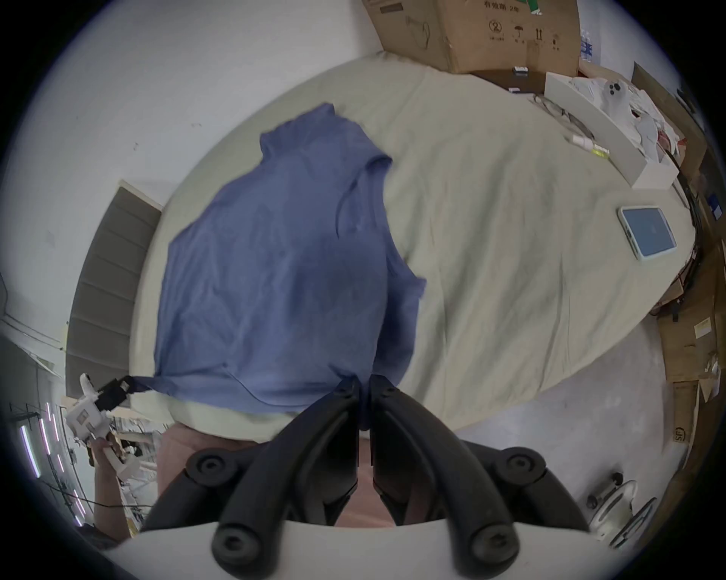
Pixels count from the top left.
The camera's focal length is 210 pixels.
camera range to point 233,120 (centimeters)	68.4
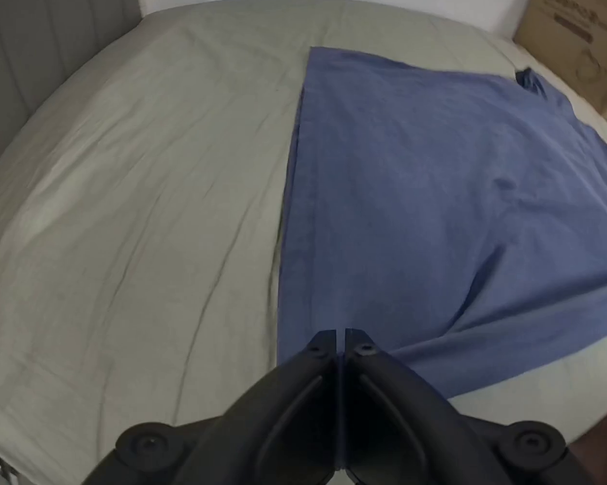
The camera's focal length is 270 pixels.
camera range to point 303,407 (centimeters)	7.0
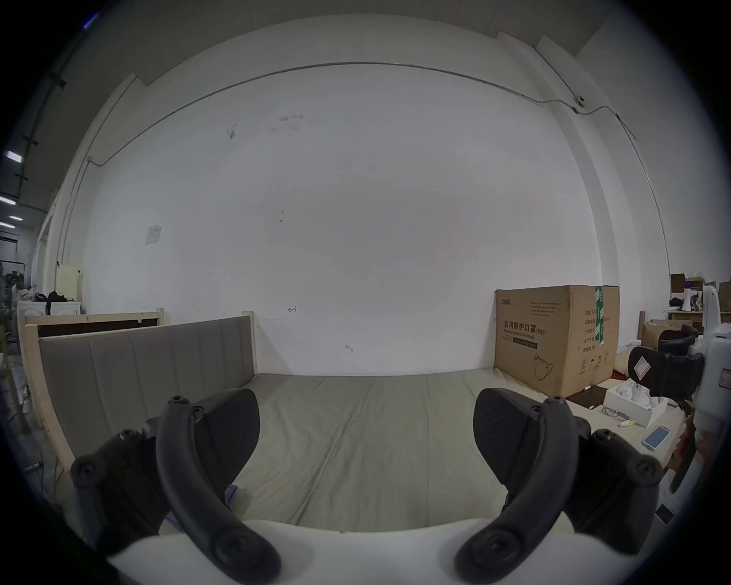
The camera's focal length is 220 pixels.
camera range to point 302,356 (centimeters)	120.2
